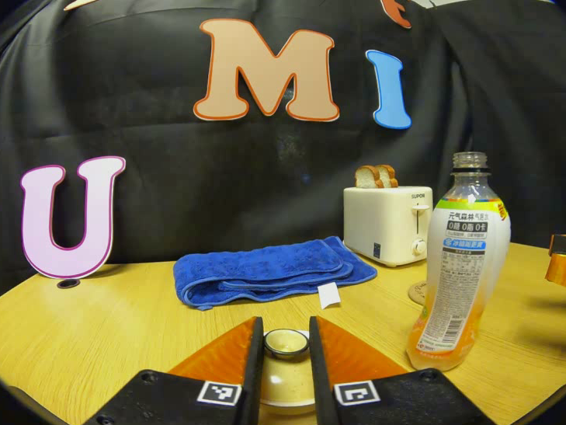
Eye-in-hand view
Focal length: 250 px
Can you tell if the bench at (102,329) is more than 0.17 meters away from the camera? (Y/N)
Y
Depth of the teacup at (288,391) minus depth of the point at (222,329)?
approximately -0.121 meters
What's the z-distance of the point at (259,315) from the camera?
approximately 0.290 meters
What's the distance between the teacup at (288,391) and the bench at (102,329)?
approximately 0.244 meters
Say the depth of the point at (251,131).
approximately 0.511 meters
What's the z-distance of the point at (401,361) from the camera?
approximately 0.166 meters
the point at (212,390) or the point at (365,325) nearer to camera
the point at (212,390)
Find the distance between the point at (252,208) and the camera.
approximately 0.563 meters
